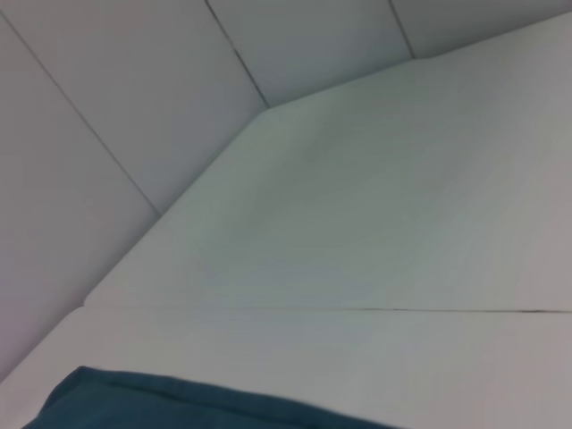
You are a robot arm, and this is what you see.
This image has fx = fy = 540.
[request] Give me the depth of pixel (317, 199). I need it in cm. No need to be exact. Digits only.
[reply] 72
[request] Estimate depth: pixel (251, 175). I need it in cm. No need to be exact. Digits only.
[reply] 93
[request] Measured from the camera, is the shirt at (178, 402) farther than pixel (454, 151)?
[reply] No
[request] Kindly provide the distance between pixel (346, 46) and the shirt at (178, 402). I need it in cm. No need to be exact. Digits only.
[reply] 74
[request] From where the camera sits, does pixel (247, 269) lie nearer than pixel (239, 189)?
[reply] Yes
[request] Pixel (328, 116) — depth, in cm? No need to be exact. Digits only.
[reply] 96
[request] Please give distance of pixel (251, 175) from pixel (247, 269). I need it in cm. No need to be exact. Digits only.
[reply] 29
